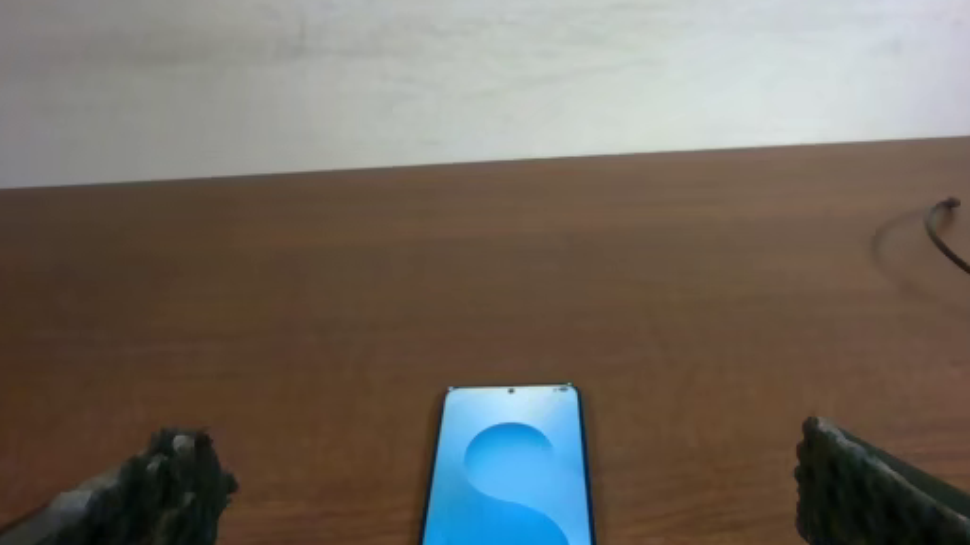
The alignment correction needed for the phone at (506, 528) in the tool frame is 0.3 centimetres to the left and 16.0 centimetres down.
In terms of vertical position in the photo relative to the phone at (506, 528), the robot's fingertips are further up.
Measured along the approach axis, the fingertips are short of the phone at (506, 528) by 11.7 centimetres.
